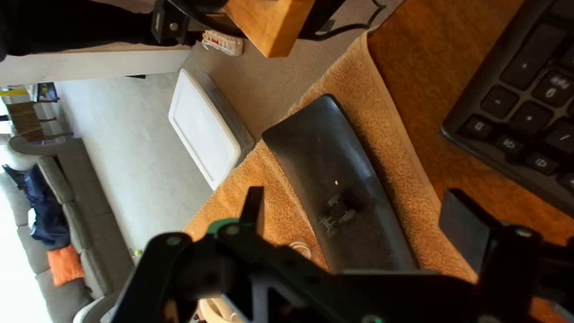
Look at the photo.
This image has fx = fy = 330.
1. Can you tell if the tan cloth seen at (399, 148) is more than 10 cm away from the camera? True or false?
True.
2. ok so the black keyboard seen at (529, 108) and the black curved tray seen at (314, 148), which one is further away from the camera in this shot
black curved tray
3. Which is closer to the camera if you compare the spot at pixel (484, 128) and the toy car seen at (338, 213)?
spot at pixel (484, 128)
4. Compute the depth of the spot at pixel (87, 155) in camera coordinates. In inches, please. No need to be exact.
177
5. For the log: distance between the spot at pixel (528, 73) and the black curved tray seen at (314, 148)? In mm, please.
173
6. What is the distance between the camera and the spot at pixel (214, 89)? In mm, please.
1955
